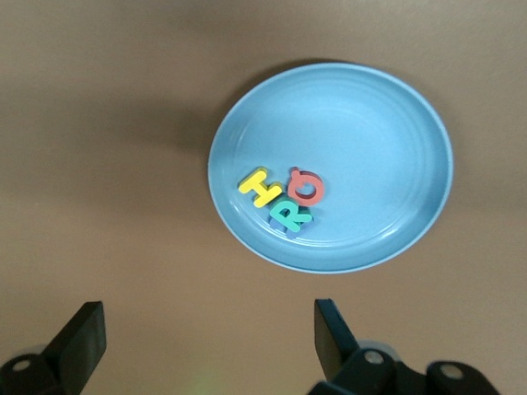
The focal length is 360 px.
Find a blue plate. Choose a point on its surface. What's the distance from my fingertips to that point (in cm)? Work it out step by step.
Where the fingertips would meet: pixel (210, 305), depth ≈ 16.4 cm
Blue plate: pixel (345, 122), depth ≈ 29.0 cm
Forward = object depth - fingertip depth = 29.0 - 16.4 = 12.6 cm
Right of the fingertips ≈ 10.2 cm
Down from the fingertips ≈ -10.3 cm
Straight-line distance = √(forward² + right² + down²) = √(12.6² + 10.2² + (-10.3)²) = 19.2 cm
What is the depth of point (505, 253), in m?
0.328
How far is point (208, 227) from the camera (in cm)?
37.0
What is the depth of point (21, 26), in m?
0.304
